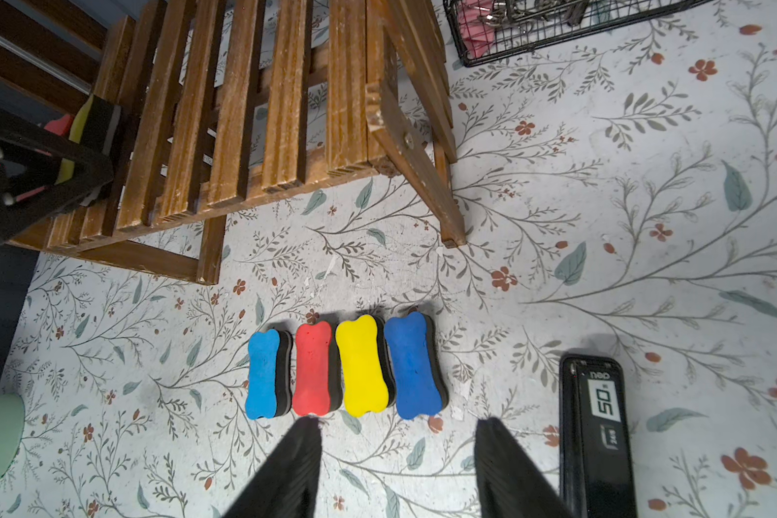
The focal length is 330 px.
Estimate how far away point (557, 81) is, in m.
0.296
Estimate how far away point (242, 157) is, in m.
0.197
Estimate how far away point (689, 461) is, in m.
0.198
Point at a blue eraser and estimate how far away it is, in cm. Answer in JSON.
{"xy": [420, 395], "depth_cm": 24.4}
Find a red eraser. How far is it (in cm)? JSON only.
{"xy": [318, 393], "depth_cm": 27.7}
